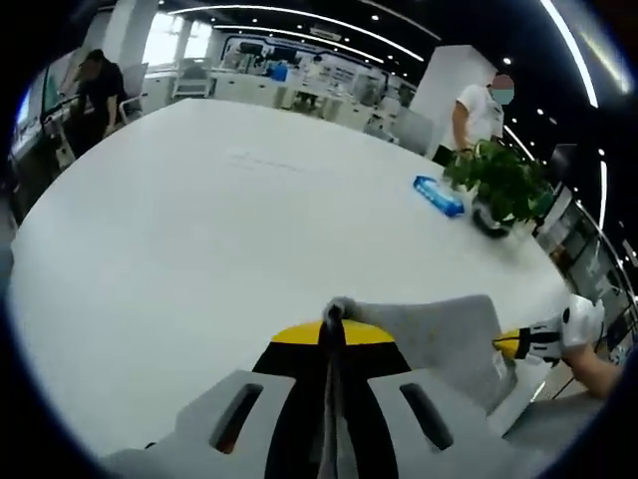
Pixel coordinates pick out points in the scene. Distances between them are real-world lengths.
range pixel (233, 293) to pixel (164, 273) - 8 centimeters
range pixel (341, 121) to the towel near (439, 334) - 277 centimeters
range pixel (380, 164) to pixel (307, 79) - 288 centimeters
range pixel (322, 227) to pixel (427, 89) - 423 centimeters
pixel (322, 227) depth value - 32 centimeters
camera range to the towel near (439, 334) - 22 centimeters
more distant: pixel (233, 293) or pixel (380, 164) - pixel (380, 164)
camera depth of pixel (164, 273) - 17 centimeters
